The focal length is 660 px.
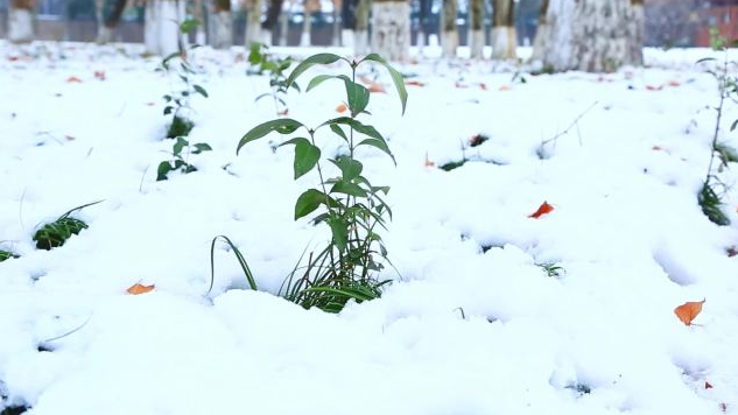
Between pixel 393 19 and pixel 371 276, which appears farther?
pixel 393 19

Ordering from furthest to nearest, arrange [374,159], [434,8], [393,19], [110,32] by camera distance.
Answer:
[434,8] → [110,32] → [393,19] → [374,159]

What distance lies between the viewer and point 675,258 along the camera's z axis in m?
2.19

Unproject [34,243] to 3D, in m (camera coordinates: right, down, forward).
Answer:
(-1.08, 0.11, 2.13)

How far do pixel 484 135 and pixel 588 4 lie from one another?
175 inches

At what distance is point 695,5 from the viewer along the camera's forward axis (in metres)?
36.8

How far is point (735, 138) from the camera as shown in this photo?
339 centimetres

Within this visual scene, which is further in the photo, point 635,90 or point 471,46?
point 471,46

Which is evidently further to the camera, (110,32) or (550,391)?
(110,32)

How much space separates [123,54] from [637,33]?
886 cm

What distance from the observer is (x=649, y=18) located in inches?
1502

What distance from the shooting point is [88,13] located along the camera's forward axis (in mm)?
37555

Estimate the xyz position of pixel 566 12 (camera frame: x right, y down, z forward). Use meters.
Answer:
(2.17, -2.15, 7.19)

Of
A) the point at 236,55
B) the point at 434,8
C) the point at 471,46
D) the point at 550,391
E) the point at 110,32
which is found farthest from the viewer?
the point at 434,8

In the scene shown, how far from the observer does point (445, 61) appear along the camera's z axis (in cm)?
1185

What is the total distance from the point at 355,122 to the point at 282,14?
34.9 meters

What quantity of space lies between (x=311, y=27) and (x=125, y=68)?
34.8 metres

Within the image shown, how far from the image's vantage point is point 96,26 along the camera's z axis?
3589 cm

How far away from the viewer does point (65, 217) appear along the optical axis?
7.33ft

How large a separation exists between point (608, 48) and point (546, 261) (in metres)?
5.89

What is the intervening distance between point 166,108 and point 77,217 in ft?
4.05

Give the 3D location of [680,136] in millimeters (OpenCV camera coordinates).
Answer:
(1652, -374, 3457)

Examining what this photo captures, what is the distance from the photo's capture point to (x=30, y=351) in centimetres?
141
